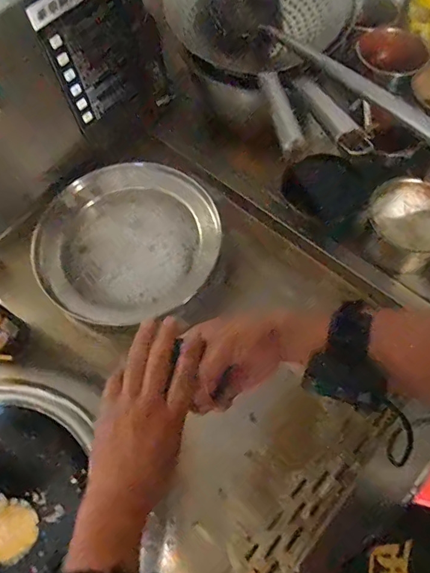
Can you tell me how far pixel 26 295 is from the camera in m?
0.761

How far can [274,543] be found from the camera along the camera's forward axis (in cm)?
59.4

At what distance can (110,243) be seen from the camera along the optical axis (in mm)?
800

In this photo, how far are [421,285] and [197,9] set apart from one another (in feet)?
2.077

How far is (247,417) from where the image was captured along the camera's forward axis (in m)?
0.664

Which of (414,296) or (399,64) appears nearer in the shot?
(414,296)

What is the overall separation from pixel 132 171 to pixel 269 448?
1.720 feet

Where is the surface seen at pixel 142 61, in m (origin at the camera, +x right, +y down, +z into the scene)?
(-0.128, -0.397, 0.765)

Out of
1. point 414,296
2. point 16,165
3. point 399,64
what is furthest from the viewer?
point 399,64

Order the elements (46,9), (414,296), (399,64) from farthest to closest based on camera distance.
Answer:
(399,64) → (414,296) → (46,9)

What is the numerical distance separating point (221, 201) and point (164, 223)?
0.115m

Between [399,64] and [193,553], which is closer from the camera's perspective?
[193,553]

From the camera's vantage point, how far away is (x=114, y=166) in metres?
0.793

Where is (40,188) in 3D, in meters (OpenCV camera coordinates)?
(-0.316, -0.178, 0.794)

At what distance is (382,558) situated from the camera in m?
0.357

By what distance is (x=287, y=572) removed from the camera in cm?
56.1

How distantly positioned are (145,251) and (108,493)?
1.614 ft

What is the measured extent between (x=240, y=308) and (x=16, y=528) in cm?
44.6

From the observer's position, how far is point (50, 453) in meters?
0.621

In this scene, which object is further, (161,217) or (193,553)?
(161,217)

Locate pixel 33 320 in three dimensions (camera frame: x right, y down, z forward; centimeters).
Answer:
(-30.8, 5.8, 75.2)

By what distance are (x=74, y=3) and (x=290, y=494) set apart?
0.767 m

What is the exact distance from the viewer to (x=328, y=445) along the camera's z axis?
0.641 m
